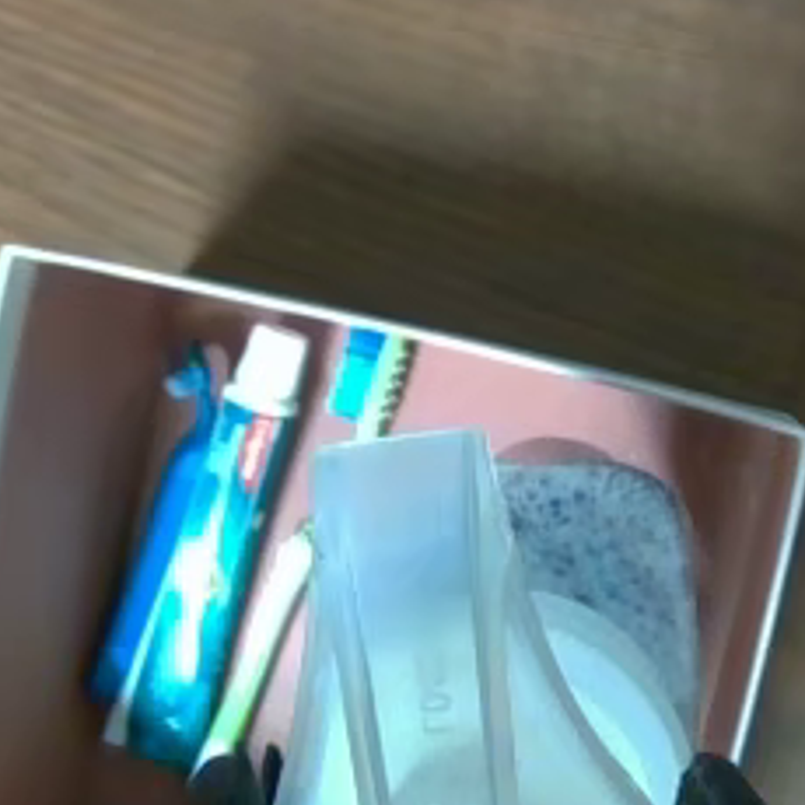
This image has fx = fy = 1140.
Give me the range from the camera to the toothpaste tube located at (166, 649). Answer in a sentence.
The depth of the toothpaste tube located at (166, 649) is 0.344 meters.
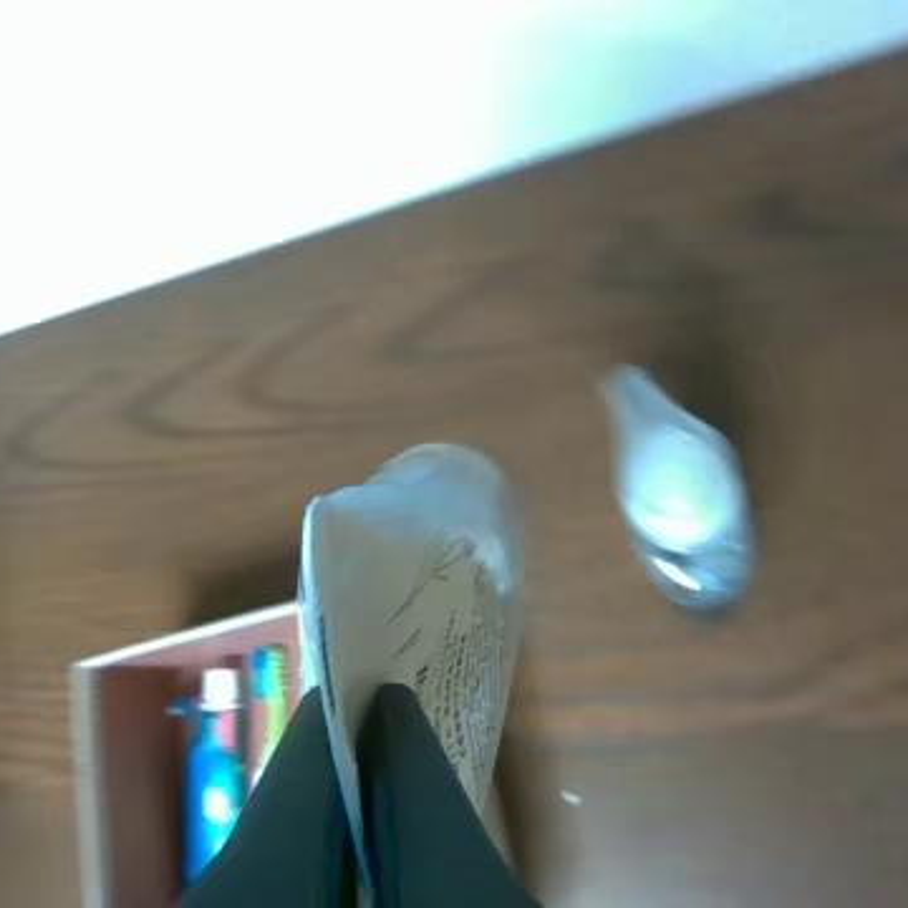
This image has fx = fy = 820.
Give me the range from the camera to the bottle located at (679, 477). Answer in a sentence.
The depth of the bottle located at (679, 477) is 0.277 meters.
